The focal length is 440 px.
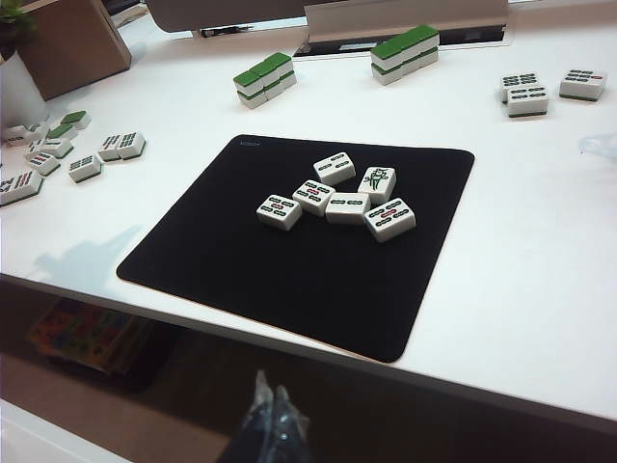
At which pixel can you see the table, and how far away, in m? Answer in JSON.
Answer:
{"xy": [540, 289], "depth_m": 0.383}

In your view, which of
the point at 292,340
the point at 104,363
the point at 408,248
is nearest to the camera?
the point at 292,340

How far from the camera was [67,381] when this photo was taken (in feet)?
4.821

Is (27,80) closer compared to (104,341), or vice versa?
(27,80)

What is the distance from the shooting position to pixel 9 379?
1543 millimetres

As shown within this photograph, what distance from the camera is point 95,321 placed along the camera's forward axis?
1.292 meters

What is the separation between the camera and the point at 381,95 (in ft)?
2.196

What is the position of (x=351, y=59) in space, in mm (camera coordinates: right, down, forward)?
(66, -303, 781)

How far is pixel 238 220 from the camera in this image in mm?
547

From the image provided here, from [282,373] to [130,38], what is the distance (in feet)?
3.390

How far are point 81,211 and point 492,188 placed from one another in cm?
57.0

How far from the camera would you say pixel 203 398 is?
1.297m

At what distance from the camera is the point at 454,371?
0.352 m

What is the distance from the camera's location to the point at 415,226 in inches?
18.34

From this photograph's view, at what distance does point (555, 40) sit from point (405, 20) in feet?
0.886

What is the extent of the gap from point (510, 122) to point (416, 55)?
0.676ft

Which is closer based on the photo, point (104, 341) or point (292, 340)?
point (292, 340)

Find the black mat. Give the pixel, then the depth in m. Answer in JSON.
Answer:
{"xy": [288, 280], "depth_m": 0.458}

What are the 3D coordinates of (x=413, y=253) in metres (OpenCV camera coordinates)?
(0.100, 0.023, 0.442)
